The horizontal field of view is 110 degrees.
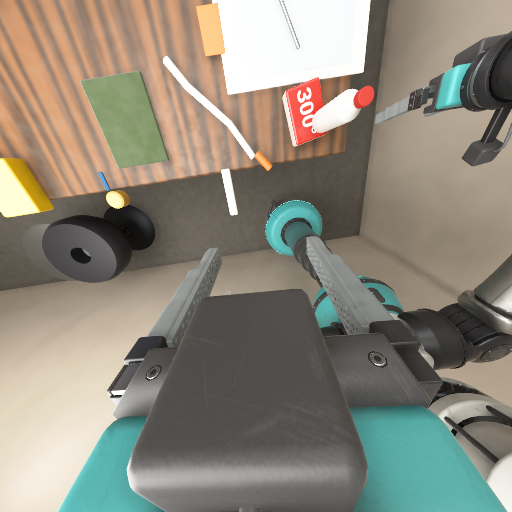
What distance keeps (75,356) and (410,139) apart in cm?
201.3

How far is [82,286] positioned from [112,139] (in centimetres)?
146.1

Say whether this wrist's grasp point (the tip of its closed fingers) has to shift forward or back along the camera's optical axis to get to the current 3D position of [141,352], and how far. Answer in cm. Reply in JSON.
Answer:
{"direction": "back", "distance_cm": 9.6}

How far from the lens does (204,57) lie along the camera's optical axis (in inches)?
19.35

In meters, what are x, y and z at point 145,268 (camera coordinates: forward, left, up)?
(1.594, 0.980, -0.111)

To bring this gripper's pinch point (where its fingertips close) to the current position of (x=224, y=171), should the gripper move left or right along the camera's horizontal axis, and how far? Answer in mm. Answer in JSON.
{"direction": "left", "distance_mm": 113}

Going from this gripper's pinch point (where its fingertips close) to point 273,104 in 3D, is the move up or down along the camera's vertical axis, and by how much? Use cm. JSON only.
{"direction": "up", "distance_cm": 45.5}

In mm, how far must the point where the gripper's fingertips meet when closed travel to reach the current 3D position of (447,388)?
336

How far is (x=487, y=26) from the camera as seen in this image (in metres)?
0.621

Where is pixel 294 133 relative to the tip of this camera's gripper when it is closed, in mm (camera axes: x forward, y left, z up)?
(374, -110, 365)

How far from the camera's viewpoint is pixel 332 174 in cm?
133.8

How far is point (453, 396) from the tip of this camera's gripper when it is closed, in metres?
0.325

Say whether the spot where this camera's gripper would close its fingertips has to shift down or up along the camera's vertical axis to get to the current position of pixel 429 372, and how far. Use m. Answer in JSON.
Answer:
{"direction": "down", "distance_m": 0.041}

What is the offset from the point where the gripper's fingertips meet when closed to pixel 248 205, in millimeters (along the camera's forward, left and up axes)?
(1234, 65, 389)

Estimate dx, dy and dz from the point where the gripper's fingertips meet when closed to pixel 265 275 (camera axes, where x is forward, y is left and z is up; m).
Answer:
(1.057, -0.059, -0.138)

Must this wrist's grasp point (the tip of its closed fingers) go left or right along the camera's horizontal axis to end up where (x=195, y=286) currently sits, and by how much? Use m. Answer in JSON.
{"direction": "left", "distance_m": 0.045}

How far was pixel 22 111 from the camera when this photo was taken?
51.9cm

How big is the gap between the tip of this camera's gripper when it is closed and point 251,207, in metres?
1.299

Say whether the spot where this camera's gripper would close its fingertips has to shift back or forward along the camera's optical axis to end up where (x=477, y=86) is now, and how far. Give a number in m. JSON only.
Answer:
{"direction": "forward", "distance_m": 0.034}

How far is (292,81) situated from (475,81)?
1.526ft
